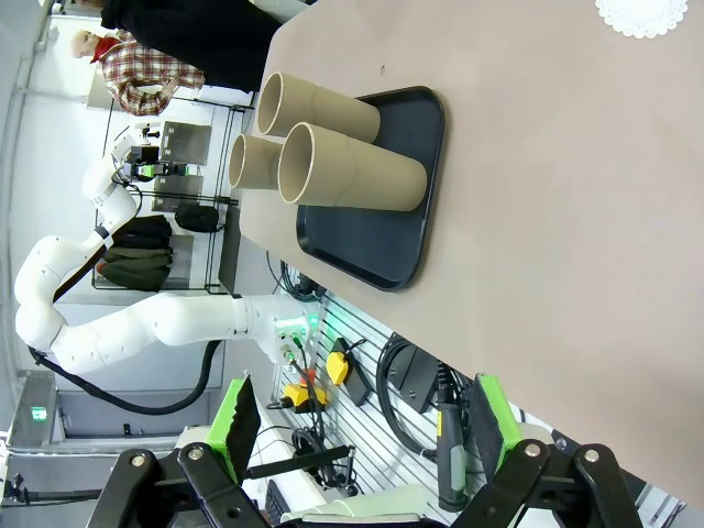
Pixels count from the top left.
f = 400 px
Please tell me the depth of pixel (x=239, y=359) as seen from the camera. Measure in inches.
I'd say 153.8 in.
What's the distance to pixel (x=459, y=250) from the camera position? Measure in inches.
That's 16.5 in.
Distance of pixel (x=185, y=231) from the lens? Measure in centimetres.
It's 404.2 cm away.
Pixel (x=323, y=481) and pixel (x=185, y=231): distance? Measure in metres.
That's roughly 3.742 m.
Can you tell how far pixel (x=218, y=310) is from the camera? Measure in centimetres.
About 87.9 cm.
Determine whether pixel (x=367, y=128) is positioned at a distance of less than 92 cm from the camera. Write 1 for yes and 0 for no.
1
